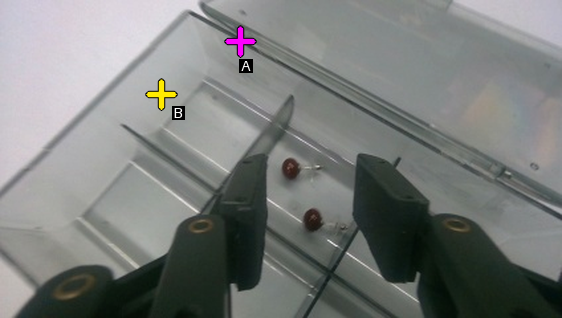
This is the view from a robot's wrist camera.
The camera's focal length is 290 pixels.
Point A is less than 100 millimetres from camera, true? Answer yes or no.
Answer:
No
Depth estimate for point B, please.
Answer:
The distance between the lens and point B is 153 millimetres.
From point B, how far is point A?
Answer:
The real-world distance between point B and point A is approximately 54 millimetres.
